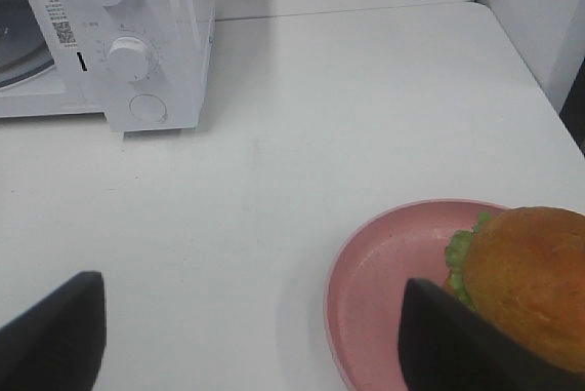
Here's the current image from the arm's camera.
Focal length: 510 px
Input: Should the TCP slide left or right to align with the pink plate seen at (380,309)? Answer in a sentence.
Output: For alignment with the pink plate seen at (380,309), the direction of travel is right.
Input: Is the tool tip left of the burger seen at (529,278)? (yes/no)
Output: yes
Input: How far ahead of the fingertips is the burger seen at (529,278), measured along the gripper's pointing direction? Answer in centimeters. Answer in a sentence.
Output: The forward offset of the burger seen at (529,278) from the gripper's fingertips along the tool axis is 14 cm.
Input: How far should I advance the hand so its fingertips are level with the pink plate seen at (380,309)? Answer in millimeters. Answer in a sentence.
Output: To be level with the pink plate seen at (380,309), the gripper must still advance 215 mm.
